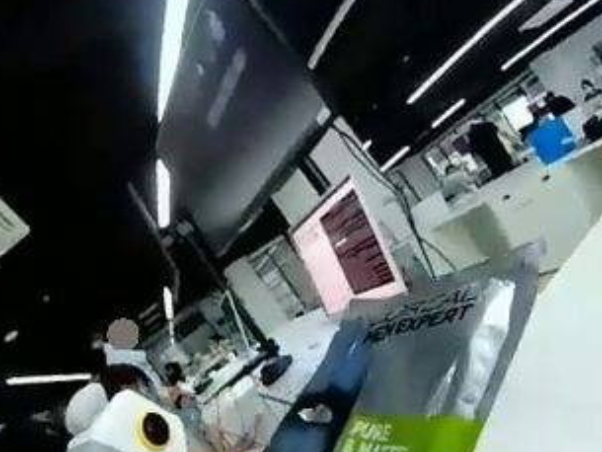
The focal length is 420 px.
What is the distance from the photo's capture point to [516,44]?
508.4 centimetres

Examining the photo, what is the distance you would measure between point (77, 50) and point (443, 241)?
129.75 inches

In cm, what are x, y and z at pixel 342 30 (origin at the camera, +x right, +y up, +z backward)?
(35.0, 194.4, -378.3)

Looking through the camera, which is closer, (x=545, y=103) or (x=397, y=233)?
(x=397, y=233)

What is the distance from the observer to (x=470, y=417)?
9.1cm

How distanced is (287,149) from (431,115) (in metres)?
5.606

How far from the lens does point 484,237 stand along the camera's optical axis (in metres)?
3.722

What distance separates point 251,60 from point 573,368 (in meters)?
0.633

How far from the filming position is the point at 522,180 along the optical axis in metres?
2.804

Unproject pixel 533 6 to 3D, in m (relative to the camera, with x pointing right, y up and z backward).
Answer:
(3.086, 3.346, -4.702)

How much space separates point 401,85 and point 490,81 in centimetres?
132.1

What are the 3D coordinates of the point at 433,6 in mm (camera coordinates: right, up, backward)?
(1319, 2463, -3951)

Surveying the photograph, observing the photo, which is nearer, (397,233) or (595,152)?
(595,152)

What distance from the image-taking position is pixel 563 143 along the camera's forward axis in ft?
7.883

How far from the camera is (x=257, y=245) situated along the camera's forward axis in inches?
240.97

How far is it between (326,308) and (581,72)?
582.1 cm

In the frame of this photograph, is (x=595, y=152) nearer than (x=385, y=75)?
Yes

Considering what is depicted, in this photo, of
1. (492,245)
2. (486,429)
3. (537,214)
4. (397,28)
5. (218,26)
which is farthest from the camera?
(397,28)

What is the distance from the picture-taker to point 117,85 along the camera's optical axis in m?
2.477

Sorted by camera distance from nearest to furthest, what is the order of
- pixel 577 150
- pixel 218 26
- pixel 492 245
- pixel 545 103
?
pixel 218 26, pixel 577 150, pixel 492 245, pixel 545 103

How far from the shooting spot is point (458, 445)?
0.087m

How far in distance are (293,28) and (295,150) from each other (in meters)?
3.114

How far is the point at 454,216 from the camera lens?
11.172ft
